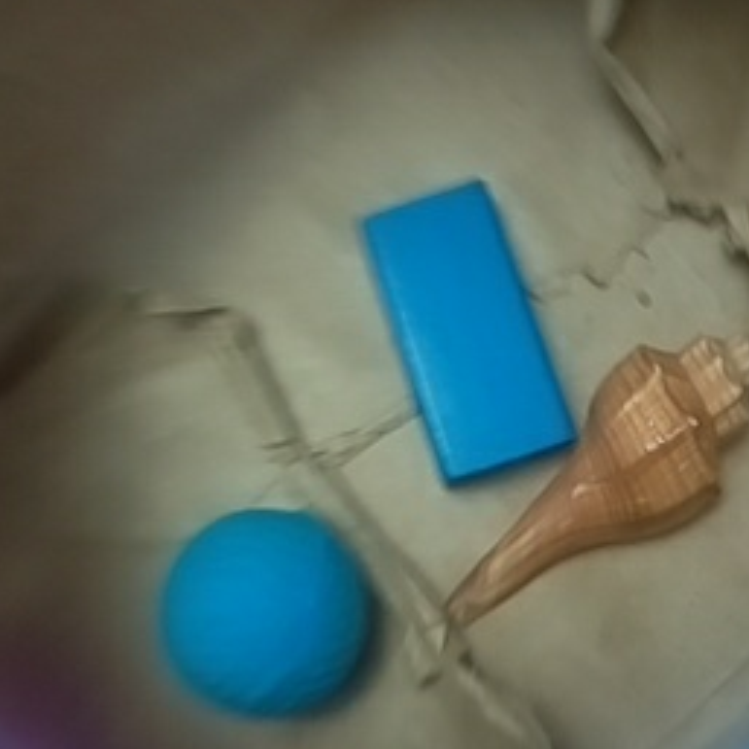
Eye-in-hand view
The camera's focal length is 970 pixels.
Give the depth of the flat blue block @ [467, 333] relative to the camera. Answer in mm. 206 millimeters.
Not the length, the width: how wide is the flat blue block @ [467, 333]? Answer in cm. 3.0 centimeters.
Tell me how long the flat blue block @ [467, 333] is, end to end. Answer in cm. 6.2 centimeters.
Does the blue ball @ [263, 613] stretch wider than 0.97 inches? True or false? True.
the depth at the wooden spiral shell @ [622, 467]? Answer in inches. 7.6 inches.
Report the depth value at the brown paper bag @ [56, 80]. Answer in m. 0.194 meters.
